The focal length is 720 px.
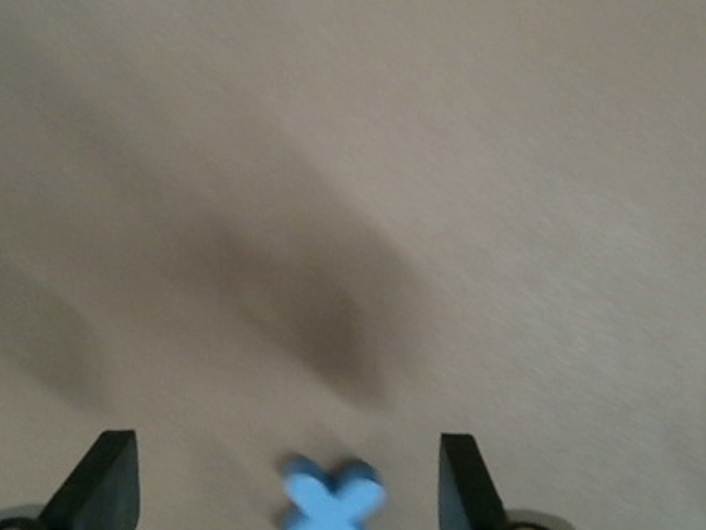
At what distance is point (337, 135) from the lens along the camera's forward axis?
170mm

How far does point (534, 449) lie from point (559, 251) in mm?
55

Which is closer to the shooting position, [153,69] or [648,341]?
[153,69]

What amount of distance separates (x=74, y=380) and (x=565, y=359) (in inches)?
5.00

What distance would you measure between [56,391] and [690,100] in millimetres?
175

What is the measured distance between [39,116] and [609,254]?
144 millimetres

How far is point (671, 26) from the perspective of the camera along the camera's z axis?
6.69 inches

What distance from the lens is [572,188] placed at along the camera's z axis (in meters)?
0.18

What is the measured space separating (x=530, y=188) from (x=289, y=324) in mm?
69

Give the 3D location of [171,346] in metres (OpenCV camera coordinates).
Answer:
(-0.046, 0.021, 0.181)

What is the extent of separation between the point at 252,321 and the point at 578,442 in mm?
93

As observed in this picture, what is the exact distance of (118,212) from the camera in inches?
6.74

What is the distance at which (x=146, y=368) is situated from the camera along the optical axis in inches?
7.16

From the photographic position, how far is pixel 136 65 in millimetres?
163

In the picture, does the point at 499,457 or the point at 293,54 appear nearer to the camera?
the point at 293,54

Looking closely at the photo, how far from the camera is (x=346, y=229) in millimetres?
177

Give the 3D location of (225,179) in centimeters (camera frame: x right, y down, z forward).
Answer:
(-3.1, -2.1, 17.1)

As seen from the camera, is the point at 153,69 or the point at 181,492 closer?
the point at 153,69

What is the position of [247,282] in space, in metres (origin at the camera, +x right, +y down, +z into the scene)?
(-0.026, 0.004, 0.178)

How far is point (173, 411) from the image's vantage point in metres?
0.18

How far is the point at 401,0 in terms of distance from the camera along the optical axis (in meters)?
0.16
